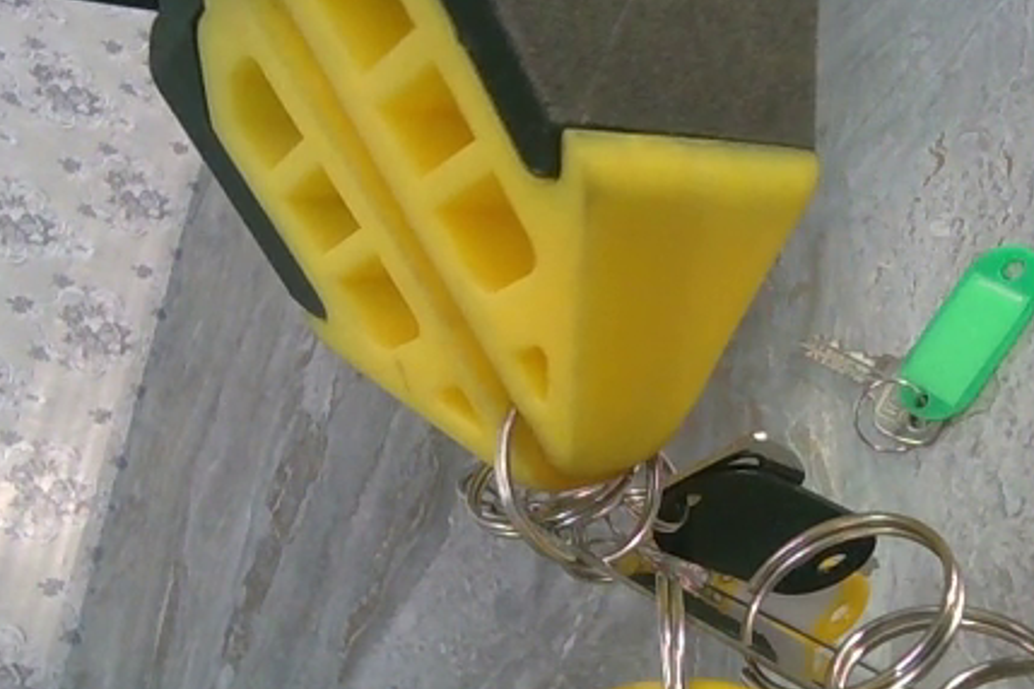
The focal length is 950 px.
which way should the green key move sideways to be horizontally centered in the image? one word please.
left

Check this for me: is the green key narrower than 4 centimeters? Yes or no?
yes

